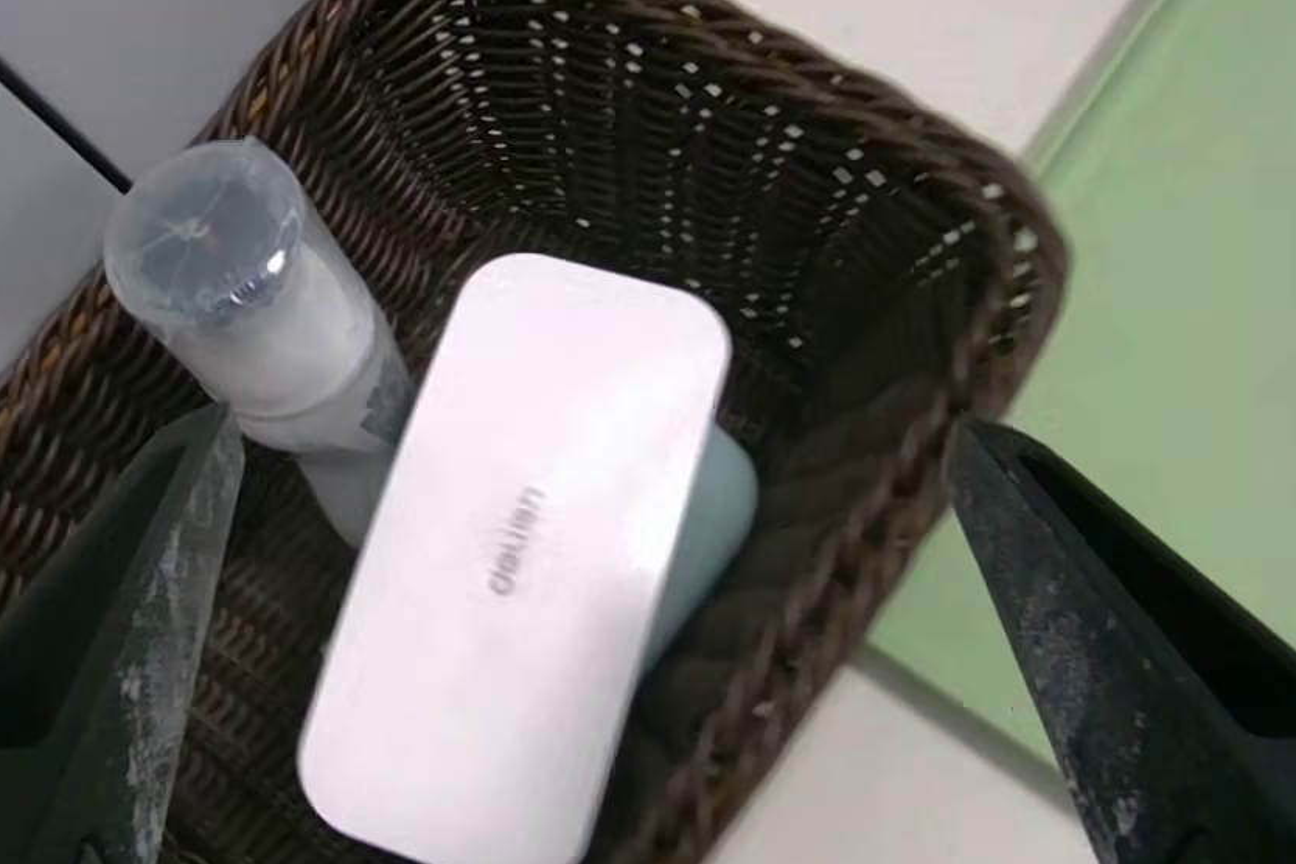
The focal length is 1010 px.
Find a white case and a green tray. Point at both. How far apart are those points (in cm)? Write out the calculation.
White case: pixel (512, 566), depth ≈ 21.0 cm
Green tray: pixel (1271, 372), depth ≈ 28.8 cm
Difference across the image ≈ 22.6 cm
Depth difference = 28.8 - 21.0 = 7.8 cm
Total distance = √(difference across the image² + depth difference²) = √(22.6² + 7.8²) = 23.9 cm
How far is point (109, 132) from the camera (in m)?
0.24
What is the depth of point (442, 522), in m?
0.21
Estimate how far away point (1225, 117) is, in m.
0.31
